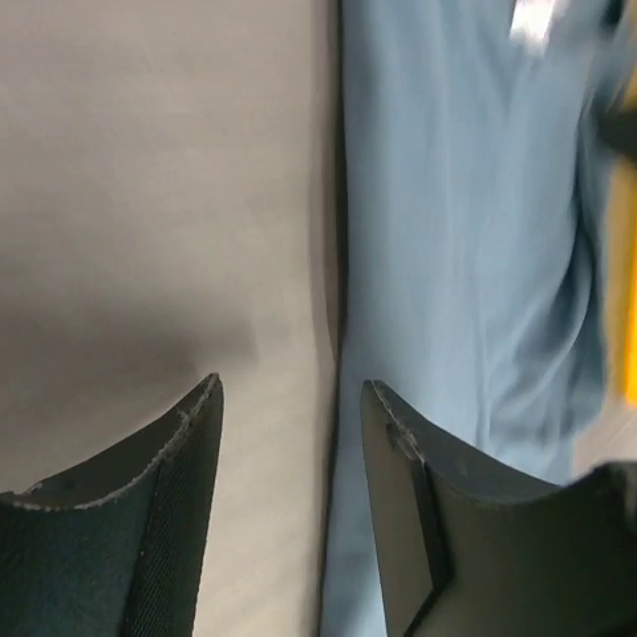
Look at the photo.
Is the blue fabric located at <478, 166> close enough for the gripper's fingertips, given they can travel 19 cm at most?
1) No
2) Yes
2
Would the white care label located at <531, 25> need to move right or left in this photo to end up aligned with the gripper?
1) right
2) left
2
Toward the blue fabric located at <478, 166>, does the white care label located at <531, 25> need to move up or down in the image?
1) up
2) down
2
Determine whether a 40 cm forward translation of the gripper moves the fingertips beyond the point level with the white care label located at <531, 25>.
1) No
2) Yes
2
